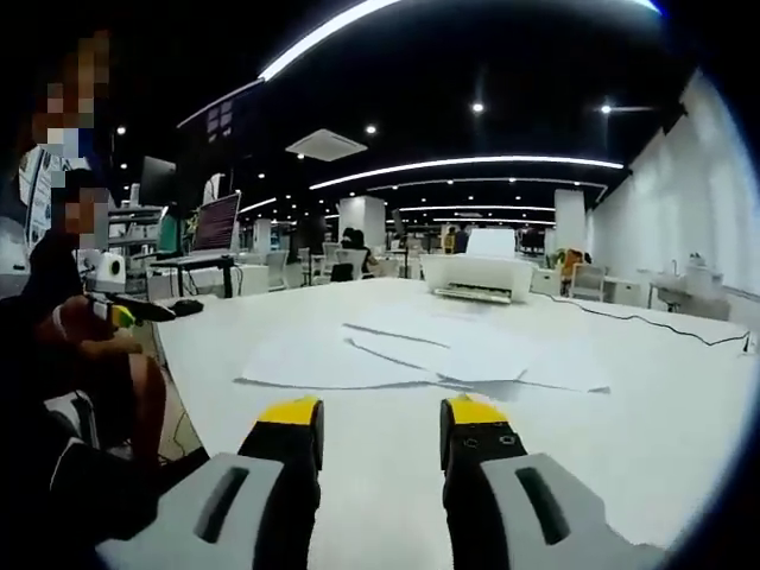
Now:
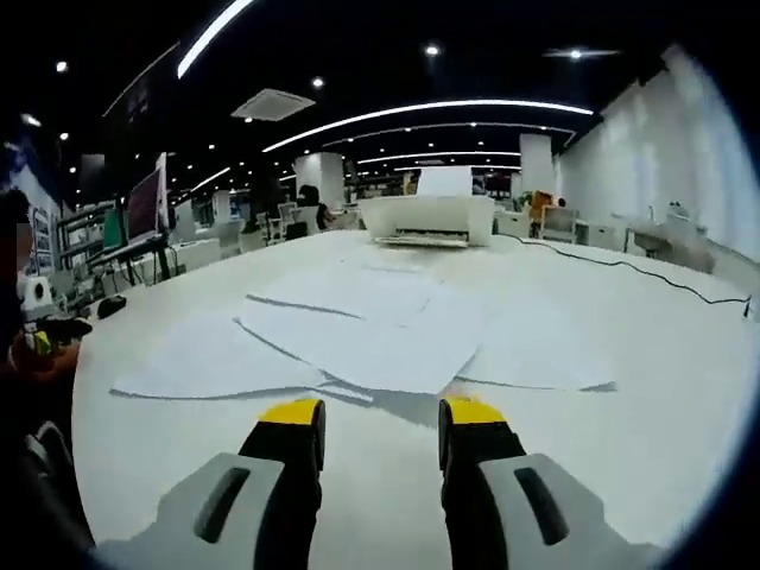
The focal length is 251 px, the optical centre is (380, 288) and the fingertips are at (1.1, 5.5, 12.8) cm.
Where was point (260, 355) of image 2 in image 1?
[386, 365]
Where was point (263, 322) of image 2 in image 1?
[373, 344]
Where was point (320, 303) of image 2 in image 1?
[412, 335]
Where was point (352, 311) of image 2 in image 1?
[439, 342]
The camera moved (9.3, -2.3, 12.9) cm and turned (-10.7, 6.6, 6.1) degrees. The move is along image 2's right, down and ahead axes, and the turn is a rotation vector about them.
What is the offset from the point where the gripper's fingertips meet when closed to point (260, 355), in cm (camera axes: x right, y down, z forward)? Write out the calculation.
Match in image 1: (386, 365)
Lens distortion: too large to triangulate
Estimated depth: about 22.2 cm
Right of the camera: about -11.9 cm
Down from the camera: about 6.7 cm
Offset = (right, down, depth) - fingertips = (-11.9, 6.7, 22.2) - (1.1, 5.5, 12.8) = (-13.0, 1.2, 9.4) cm
Between the fingers? no
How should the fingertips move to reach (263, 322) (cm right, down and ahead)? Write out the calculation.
Match in image 1: (373, 344)
Lens distortion: too large to triangulate
Estimated depth: about 28.9 cm
Right of the camera: about -14.8 cm
Down from the camera: about 4.3 cm
Offset = (right, down, depth) - fingertips = (-14.8, 4.3, 28.9) - (1.1, 5.5, 12.8) = (-15.9, -1.2, 16.1) cm
Between the fingers? no
